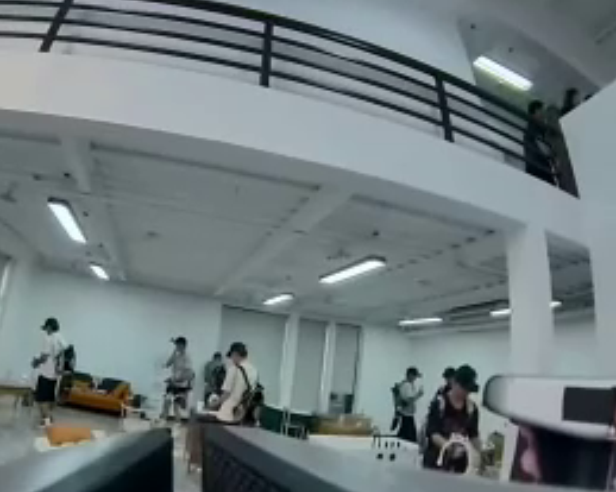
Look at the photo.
depth check: the spot at pixel 129,112 vs the spot at pixel 136,314, which is farther
The spot at pixel 136,314.
Can you tell if the spot at pixel 208,295 is closer to the camera than the spot at pixel 15,74? (Y/N)
N.
Which is the more faraway one, the spot at pixel 24,433 or the spot at pixel 343,379?
The spot at pixel 343,379.
The spot at pixel 129,112 to the spot at pixel 208,295, how far?
Around 4.4 m.
is the spot at pixel 438,72 closer than 5 m to the camera
(Y/N)
Y.
How far are the spot at pixel 15,74 and the spot at pixel 136,314 from each other?
Around 4.4 m.
